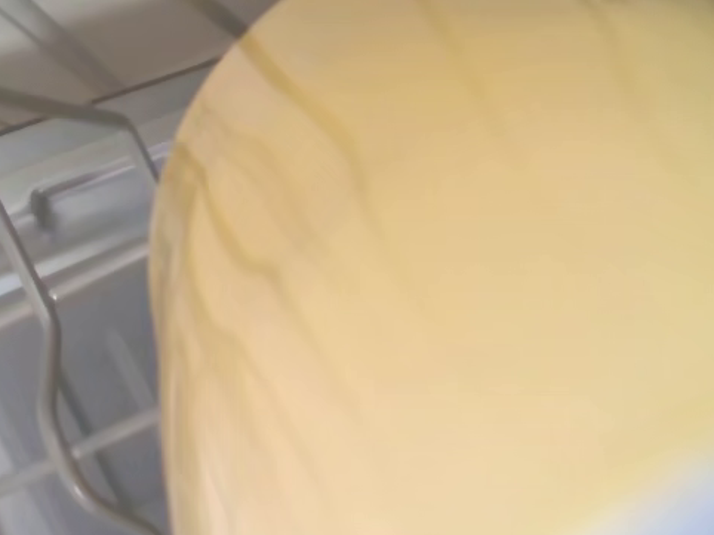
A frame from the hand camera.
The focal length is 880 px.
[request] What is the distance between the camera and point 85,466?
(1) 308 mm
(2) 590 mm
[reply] 1
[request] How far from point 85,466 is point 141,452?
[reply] 19 mm
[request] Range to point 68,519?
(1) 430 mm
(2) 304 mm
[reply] 2
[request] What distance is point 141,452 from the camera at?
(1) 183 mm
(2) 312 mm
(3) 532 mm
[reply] 2
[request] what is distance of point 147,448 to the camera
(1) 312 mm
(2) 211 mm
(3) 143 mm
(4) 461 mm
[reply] 1
